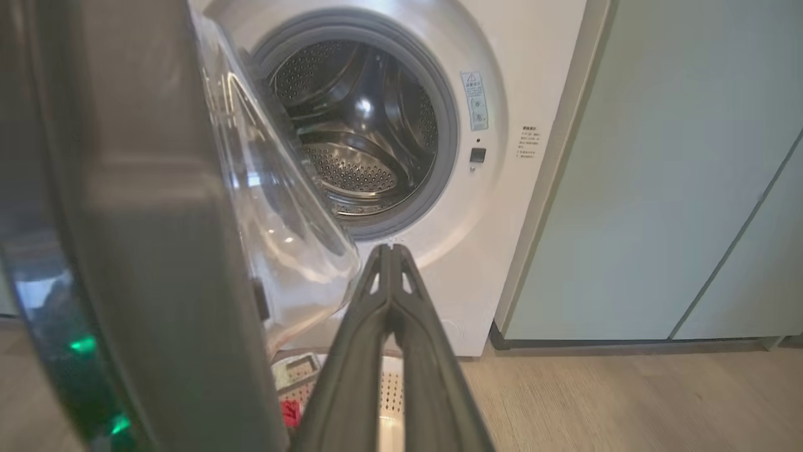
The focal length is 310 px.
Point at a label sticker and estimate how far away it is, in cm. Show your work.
Position in the image: (472, 79)
Opposite edges: (470, 72), (481, 129)
Span in pixels = sqrt((481 - 470)^2 + (129 - 72)^2) = 58 px
Actual span: about 7.9 cm
Depth = focal length * actual span / span in pixels = 310 * 7.9 / 58 = 42.2 cm
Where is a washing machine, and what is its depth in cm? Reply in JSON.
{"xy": [414, 82], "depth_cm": 42.1}
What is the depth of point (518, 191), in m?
0.48
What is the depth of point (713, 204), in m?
0.52
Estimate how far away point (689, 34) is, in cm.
38.7
